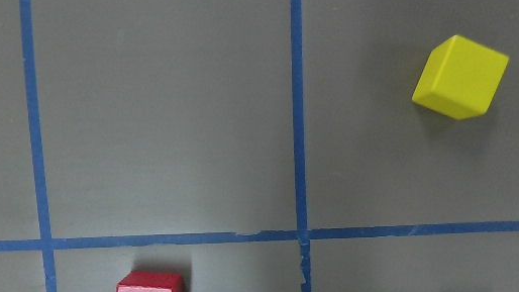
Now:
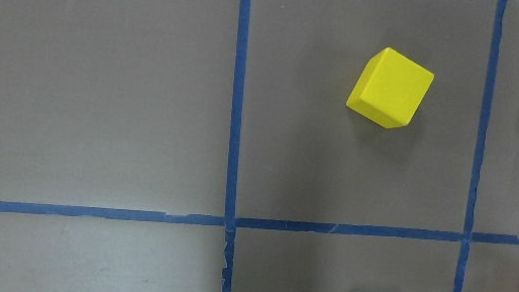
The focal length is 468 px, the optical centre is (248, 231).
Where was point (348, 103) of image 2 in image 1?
[415, 98]
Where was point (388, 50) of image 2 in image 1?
[455, 37]
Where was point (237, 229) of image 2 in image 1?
[311, 242]
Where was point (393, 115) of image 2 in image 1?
[468, 104]
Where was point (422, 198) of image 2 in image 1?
[505, 188]
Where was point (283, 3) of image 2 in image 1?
[336, 4]
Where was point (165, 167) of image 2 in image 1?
[231, 186]
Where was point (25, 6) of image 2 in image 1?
[80, 42]
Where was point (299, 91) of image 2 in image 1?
[362, 91]
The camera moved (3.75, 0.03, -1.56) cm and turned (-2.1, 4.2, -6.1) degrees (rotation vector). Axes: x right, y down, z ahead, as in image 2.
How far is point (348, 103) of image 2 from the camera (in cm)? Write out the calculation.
Match in image 1: (415, 98)
Lens distortion: small
With the camera's turn undone = (415, 98) rotated by (2.1, -4.2, 6.1) degrees = (393, 99)
Shift in x = 393 - 348 = 45 px
Pixels from centre = 393 - 248 = 145 px
Depth = (focal length × move right - pixels from centre × move ahead) / shift = (468 × 3.75 - 145 × (-1.56)) / 45 = (1755 - (-226.2)) / 45 = 1981.2 / 45 = 44.0 cm
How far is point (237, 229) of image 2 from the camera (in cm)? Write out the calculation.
Match in image 1: (311, 242)
Lens distortion: small
With the camera's turn undone = (311, 242) rotated by (2.1, -4.2, 6.1) degrees = (276, 230)
Shift in x = 276 - 237 = 39 px
Pixels from centre = 276 - 248 = 28 px
Depth = (focal length × move right - pixels from centre × move ahead) / shift = (468 × 3.75 - 28 × (-1.56)) / 39 = (1755 - (-43.68)) / 39 = 1798.68 / 39 = 46.1 cm
